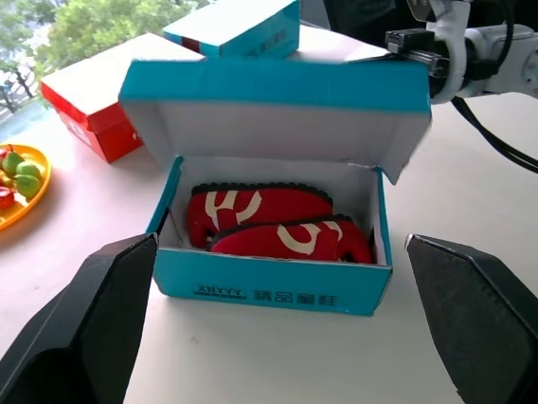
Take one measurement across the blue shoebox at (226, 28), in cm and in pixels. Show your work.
True span ≈ 24.3 cm
Edge pixels: (164, 28), (298, 28)
Apparent span = 298 − 164 = 134 px
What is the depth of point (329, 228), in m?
0.355
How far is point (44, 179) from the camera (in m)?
0.523
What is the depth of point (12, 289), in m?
0.423
